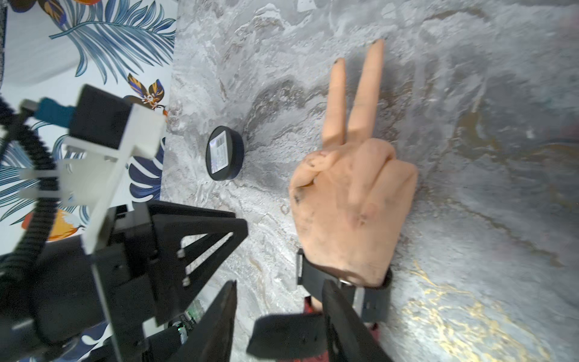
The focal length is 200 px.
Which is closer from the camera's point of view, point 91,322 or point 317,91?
point 91,322

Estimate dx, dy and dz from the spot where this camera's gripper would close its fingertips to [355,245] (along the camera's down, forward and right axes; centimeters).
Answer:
(-0.9, 3.7, 4.9)

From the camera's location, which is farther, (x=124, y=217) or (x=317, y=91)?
(x=317, y=91)

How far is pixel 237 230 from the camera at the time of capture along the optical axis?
7.43 inches

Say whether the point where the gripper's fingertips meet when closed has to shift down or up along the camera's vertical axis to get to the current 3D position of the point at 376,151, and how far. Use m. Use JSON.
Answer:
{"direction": "up", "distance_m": 0.066}

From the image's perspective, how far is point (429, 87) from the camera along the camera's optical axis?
0.157 m

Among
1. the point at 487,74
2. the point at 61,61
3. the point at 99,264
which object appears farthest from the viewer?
the point at 61,61

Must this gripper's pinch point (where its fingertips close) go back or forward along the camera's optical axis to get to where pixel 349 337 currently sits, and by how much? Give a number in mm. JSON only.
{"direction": "back", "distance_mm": 33}

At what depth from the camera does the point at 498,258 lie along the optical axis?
12.7 centimetres

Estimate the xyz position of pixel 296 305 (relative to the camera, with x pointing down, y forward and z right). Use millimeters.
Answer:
(133, 225, 18)

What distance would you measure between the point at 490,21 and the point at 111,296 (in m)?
0.291

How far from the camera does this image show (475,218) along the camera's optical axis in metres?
0.134

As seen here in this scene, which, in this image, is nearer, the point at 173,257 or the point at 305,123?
the point at 173,257

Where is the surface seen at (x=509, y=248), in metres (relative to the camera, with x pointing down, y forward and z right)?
(0.041, 0.124, 0.140)

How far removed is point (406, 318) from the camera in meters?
0.157

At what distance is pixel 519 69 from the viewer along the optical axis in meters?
0.126

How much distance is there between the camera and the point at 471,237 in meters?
0.135

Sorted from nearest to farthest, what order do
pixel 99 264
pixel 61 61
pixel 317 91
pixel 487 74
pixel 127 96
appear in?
pixel 99 264 < pixel 487 74 < pixel 317 91 < pixel 61 61 < pixel 127 96

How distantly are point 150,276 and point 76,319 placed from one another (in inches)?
1.75

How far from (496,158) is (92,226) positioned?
25.6cm

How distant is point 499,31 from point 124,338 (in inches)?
11.86

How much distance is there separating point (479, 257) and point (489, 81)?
10.8 centimetres

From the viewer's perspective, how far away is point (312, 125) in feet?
0.747

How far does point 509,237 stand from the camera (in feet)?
0.408

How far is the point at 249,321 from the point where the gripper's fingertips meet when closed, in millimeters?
229

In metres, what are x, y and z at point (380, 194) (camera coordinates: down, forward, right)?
(0.009, 0.122, 0.060)

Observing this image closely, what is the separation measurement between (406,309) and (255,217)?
0.608 ft
